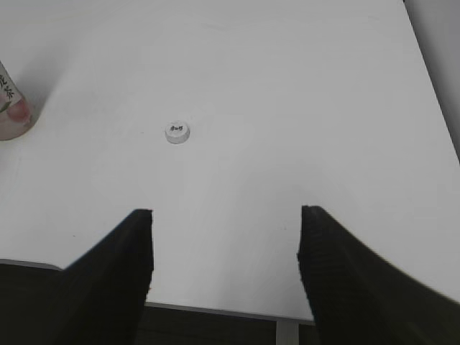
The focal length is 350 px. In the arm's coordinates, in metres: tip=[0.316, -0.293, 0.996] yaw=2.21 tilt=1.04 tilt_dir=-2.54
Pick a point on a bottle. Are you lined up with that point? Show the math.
Bottle: at (16, 118)
Going straight down, the gripper lands at: (211, 342)
Gap right in the image ≈ -0.246 m
Gap up in the image ≈ 0.255 m
Image right, in the arm's axes = (cos(yaw), sin(yaw)) = (cos(2.21), sin(2.21)) = (-0.597, 0.803)
Image up, in the arm's axes = (-sin(yaw), cos(yaw)) = (-0.803, -0.597)
Move = gap right × image right + gap up × image up = -0.246 × (-0.597, 0.803) + 0.255 × (-0.803, -0.597) = (-0.058, -0.350) m
New position = tip + move = (0.316, -0.293) + (-0.058, -0.350) = (0.258, -0.643) m
Distance to move = √((-0.058)² + (-0.350)²) = 0.355 m
Lined up (within 0.02 m)? 0.355 ≥ 0.02, so no
